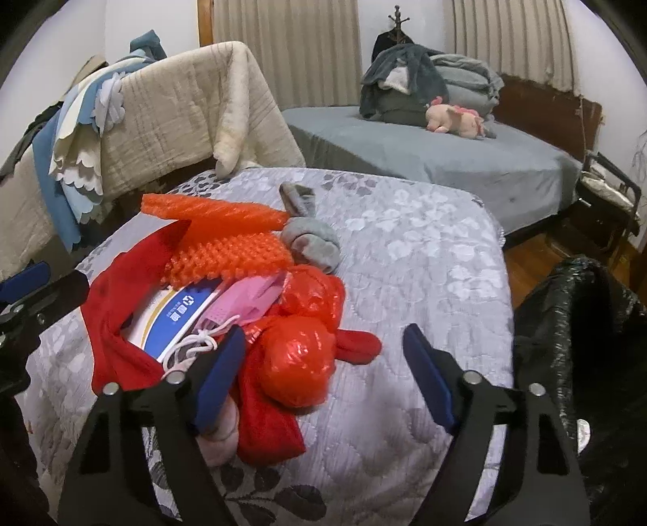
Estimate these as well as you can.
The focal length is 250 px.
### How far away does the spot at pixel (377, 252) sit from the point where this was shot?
About 23.2 cm from the camera.

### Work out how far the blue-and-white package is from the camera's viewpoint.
About 14.3 cm from the camera.

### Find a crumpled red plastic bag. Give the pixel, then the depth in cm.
(299, 364), 10.5 cm

